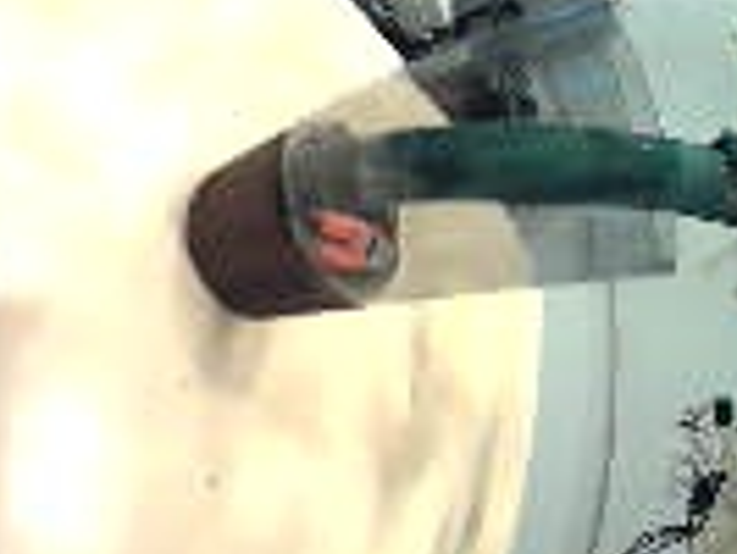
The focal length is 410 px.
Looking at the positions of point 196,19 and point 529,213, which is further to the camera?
point 196,19

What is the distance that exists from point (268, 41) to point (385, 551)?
1.719ft

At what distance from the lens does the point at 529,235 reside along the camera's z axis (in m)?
0.17

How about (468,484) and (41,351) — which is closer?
(41,351)

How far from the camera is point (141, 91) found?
0.24 metres

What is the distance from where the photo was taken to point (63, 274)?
0.590 ft

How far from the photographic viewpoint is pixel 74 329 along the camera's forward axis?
18.0cm

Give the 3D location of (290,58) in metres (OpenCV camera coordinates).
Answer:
(-0.060, -0.212, 0.383)

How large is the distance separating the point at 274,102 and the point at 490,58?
0.24m

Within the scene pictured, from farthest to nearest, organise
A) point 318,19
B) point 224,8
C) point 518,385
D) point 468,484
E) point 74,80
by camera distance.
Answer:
point 518,385, point 468,484, point 318,19, point 224,8, point 74,80

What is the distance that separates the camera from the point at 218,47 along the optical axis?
30.8cm

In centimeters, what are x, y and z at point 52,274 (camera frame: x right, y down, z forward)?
(-16.1, -0.8, 17.5)

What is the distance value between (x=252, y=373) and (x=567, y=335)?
139.6 centimetres

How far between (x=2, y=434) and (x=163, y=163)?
0.19 metres

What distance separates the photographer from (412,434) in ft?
1.51

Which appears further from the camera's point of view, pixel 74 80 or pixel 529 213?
pixel 74 80

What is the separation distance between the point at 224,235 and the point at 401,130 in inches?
4.68

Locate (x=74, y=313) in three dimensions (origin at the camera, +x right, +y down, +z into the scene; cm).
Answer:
(-15.3, 1.5, 18.2)

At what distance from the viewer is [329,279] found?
0.22 meters

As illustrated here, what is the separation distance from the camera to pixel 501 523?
2.450 ft

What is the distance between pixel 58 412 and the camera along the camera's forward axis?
0.535 feet

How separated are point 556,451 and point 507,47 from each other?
4.485 feet

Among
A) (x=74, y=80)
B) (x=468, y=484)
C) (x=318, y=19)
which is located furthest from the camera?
(x=468, y=484)
